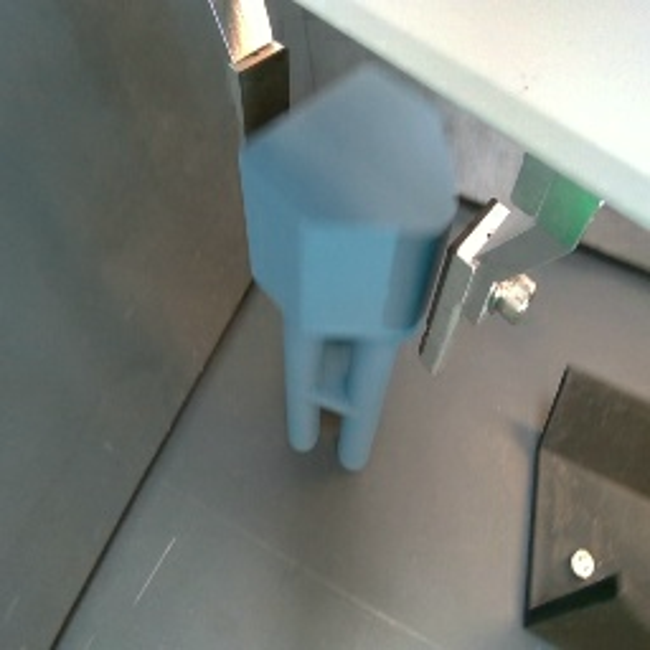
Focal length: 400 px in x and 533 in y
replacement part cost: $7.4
Give me the range from the camera to the point at <597, 509>.
223 millimetres.

depth of point <280, 311>
283 millimetres.

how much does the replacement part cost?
the replacement part costs $7.4.

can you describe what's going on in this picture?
a robot gripper with metal fingers is around a blue plastic piece that has a chunky angular body and rounded prongs. below it is a plain grey surface with a few scratches, with a dark panel on the left. a dark angular part with a screw in it sits at the lower right.

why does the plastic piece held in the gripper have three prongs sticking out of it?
it actually has two prongs, not three.

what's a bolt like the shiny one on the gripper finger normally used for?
it's normally used to fasten parts together.

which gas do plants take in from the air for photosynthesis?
carbon dioxide

